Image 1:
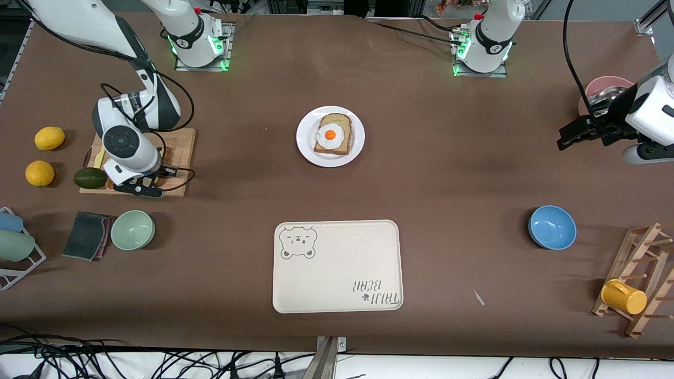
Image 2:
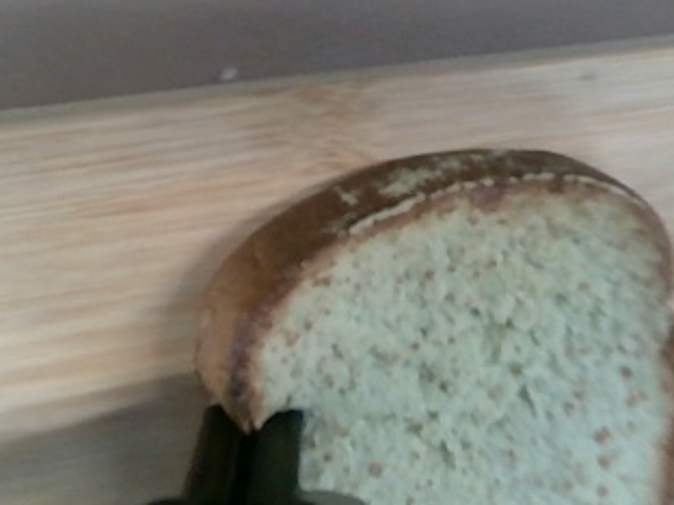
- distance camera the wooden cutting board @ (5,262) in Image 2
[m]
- Roughly 0.153m
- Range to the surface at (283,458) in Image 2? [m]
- Roughly 0.143m
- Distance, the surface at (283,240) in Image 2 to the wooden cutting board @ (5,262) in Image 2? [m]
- Roughly 0.051m
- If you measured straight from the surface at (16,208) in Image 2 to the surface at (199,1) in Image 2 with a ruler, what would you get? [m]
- Roughly 0.053m
